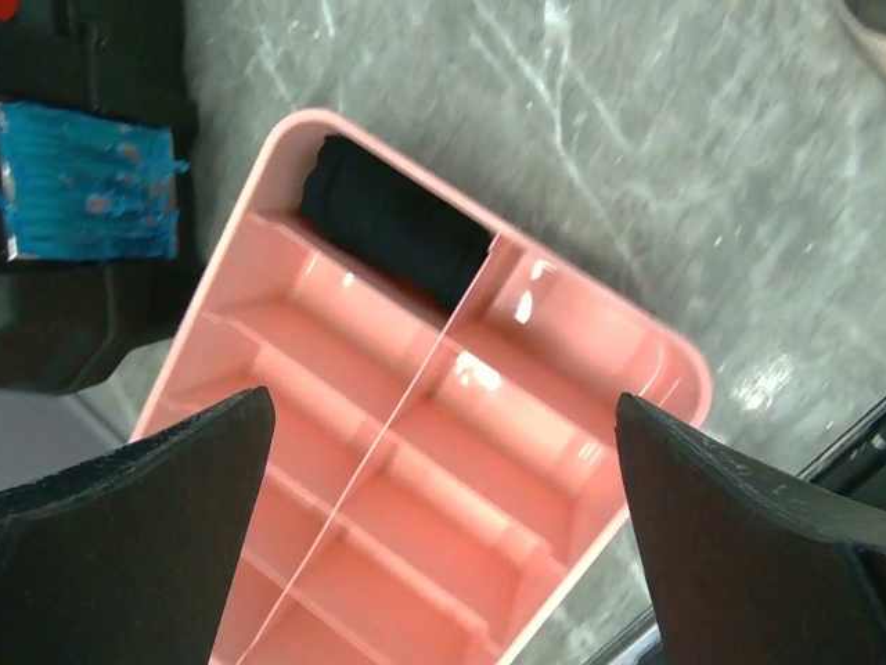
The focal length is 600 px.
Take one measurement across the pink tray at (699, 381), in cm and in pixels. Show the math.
Actual size ≈ 23.3 cm
Edges: (182, 327), (574, 582)
Apparent size = √((574 − 182)² + (582 − 327)²) = 468 px
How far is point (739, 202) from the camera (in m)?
0.311
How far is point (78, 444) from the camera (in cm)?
46.7
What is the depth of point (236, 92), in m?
0.375
